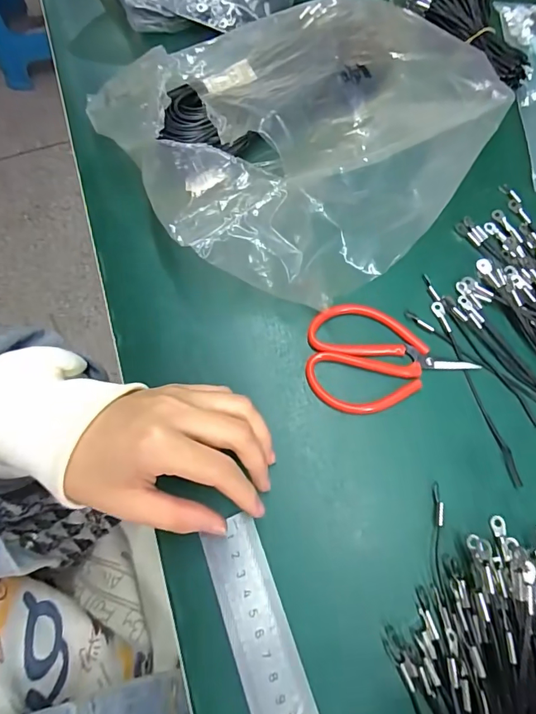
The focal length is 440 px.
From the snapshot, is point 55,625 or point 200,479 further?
point 55,625

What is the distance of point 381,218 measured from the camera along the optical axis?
0.272 meters

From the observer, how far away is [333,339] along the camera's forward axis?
0.313 meters

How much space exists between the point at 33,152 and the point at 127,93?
3.622ft

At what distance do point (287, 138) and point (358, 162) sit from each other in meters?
0.062

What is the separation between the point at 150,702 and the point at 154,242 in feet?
0.987

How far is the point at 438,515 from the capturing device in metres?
0.285

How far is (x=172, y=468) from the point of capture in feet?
0.788

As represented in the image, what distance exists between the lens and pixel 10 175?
1206 mm

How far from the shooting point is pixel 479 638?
0.261 meters

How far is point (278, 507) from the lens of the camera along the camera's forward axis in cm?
29.8

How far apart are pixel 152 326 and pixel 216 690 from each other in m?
0.210

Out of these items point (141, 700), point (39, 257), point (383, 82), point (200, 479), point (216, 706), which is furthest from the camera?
point (39, 257)

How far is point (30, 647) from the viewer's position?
275 millimetres

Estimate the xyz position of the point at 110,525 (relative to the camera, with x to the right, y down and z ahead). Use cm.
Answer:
(-12.9, 13.2, 41.0)

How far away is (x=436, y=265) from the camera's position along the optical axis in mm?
326

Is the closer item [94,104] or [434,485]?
[434,485]

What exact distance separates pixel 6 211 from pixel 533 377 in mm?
1316

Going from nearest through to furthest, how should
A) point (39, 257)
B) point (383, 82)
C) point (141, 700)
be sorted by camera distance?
point (141, 700) < point (383, 82) < point (39, 257)

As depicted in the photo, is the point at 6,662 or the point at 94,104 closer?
the point at 6,662

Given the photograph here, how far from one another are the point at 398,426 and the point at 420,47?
0.936 feet

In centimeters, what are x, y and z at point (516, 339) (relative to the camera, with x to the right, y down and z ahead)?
(17.6, -1.5, 30.7)

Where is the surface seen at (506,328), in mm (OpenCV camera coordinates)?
(170, -23, 308)
